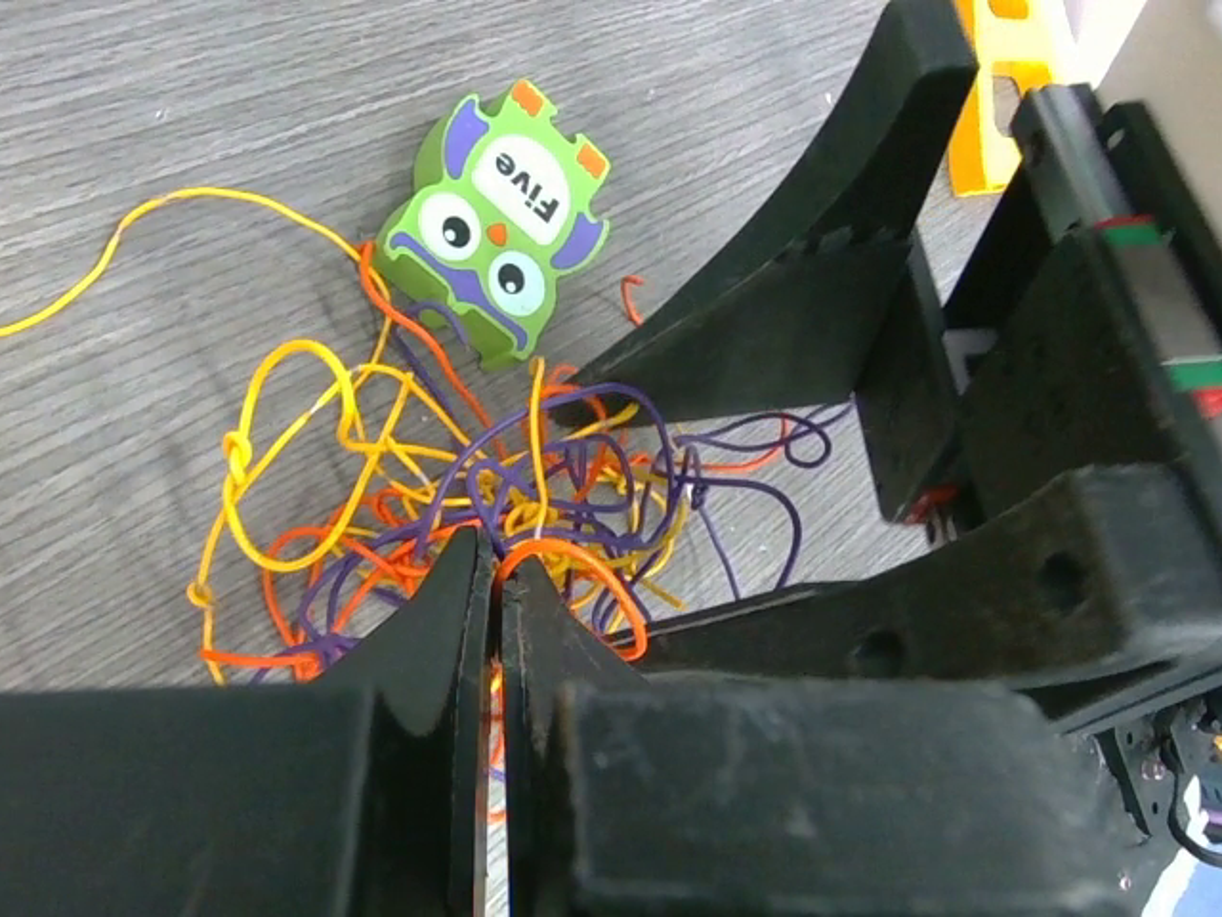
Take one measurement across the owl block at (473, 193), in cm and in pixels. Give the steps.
True span ~ 5.0 cm
Edges: (422, 148), (563, 274)
Span in the image = sqrt((563 - 422)**2 + (274 - 148)**2) = 189 px
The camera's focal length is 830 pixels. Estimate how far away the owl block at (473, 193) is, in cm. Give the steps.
Depth = focal length * true span / span in the image = 830 * 5.0 / 189 = 22.0 cm
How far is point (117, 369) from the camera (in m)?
0.184
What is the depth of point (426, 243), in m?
0.206
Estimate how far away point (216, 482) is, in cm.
19.4
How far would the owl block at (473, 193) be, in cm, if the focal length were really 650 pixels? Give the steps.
Depth = focal length * true span / span in the image = 650 * 5.0 / 189 = 17.2 cm
